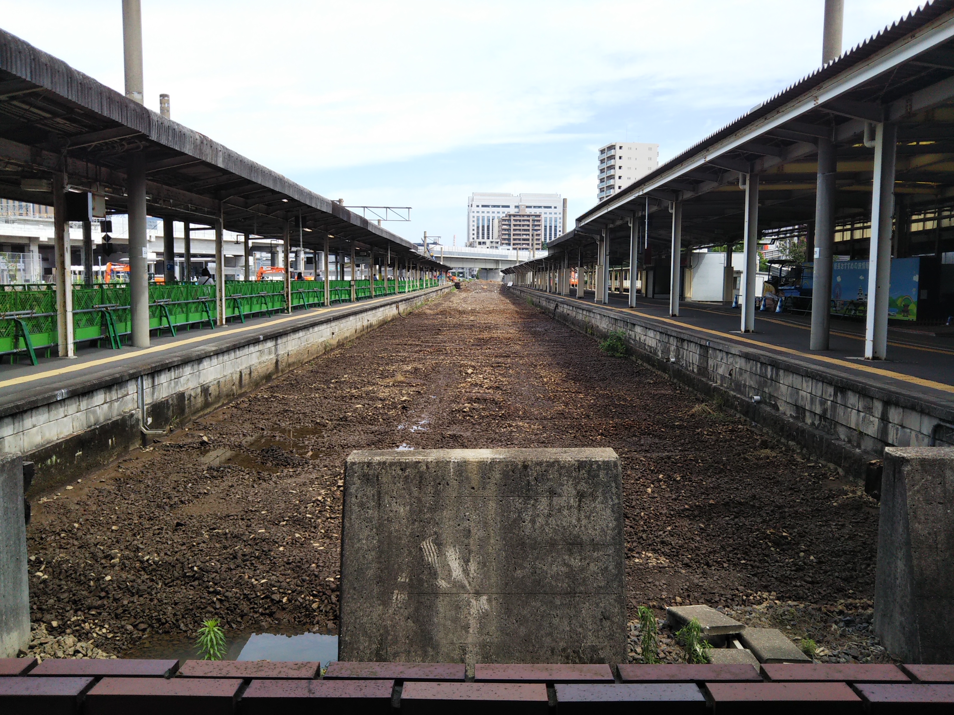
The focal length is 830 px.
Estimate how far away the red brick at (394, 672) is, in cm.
127.1
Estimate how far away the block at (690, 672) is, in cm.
127.3
